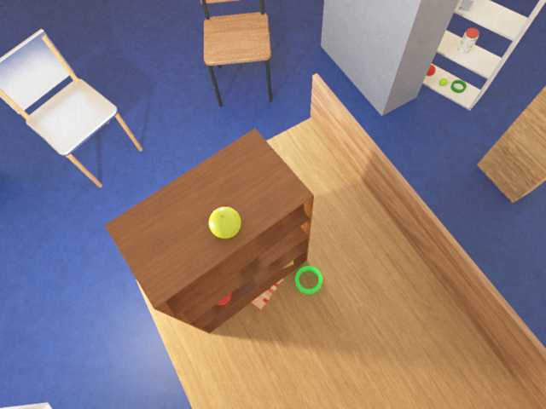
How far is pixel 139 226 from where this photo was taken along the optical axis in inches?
37.46

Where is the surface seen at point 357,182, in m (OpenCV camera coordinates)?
(0.356, -0.092, 1.640)

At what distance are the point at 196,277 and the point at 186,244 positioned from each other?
0.087 metres

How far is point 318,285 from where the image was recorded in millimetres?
1451

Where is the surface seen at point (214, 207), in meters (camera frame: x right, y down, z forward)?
(-0.145, 0.007, 0.961)

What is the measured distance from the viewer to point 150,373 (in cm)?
220.8

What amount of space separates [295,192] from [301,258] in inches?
23.75

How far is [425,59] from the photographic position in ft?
8.079

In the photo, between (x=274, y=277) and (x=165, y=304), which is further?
(x=274, y=277)

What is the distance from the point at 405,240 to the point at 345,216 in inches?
9.90

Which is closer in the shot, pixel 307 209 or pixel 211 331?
pixel 307 209

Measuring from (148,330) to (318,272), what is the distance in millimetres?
1331

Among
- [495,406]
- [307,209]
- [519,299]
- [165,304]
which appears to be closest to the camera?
[165,304]

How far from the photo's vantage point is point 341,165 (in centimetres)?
167.6

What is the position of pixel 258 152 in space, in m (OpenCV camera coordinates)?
(-0.039, -0.138, 1.018)

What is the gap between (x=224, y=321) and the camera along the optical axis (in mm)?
1435

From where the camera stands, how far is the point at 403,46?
2.234 meters

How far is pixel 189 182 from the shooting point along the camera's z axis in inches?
39.07

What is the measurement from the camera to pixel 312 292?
1448 mm

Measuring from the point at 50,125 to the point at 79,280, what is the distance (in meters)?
0.982

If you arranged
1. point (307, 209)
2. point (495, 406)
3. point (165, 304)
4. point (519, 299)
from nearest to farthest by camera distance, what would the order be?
point (165, 304) < point (307, 209) < point (495, 406) < point (519, 299)

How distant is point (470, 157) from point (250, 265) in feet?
6.868

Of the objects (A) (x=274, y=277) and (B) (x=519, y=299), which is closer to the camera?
(A) (x=274, y=277)
